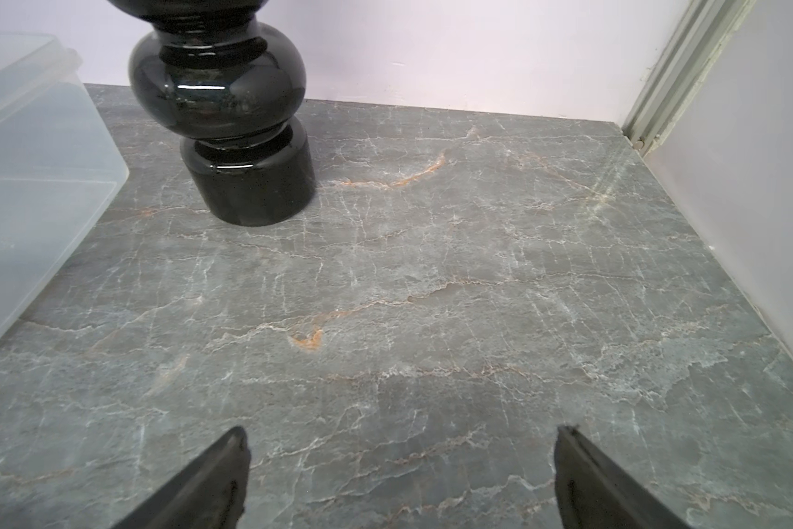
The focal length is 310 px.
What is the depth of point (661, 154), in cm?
37.1
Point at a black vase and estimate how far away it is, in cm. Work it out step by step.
Pixel: (216, 70)
Edges: (156, 120), (305, 82)
Apparent size = sqrt((305 - 156)**2 + (120 - 82)**2) = 154 px
Real size ~ 9.0 cm
Depth = focal length * real size / apparent size = 310 * 9.0 / 154 = 18.1 cm
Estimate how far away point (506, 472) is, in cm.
15.2
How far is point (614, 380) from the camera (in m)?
0.183
